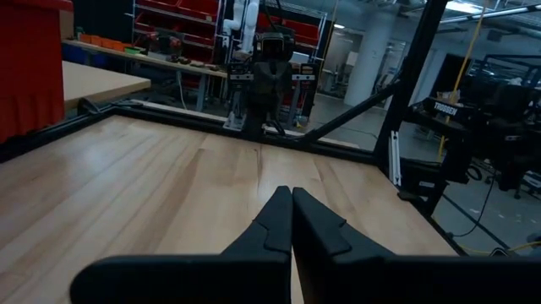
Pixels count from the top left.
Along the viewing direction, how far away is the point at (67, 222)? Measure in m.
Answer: 0.325 m
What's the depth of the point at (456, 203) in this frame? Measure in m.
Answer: 2.926 m
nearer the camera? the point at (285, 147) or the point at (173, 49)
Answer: the point at (285, 147)
